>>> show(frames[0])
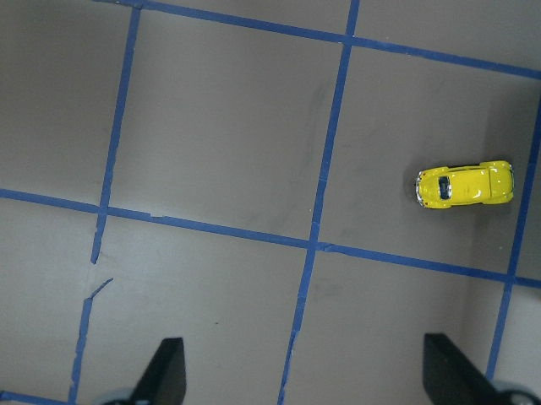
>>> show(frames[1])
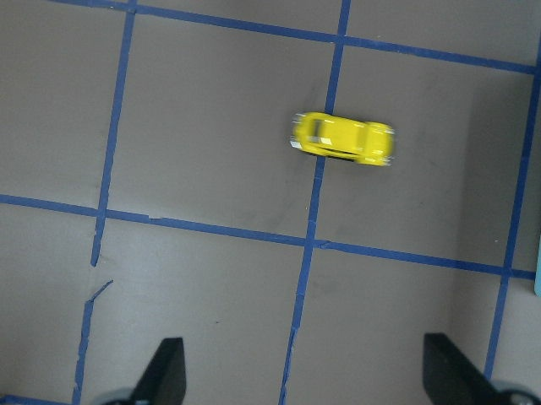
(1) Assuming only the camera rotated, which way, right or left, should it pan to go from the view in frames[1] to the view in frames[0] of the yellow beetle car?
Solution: Left.
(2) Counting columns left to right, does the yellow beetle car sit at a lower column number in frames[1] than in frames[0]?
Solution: Yes.
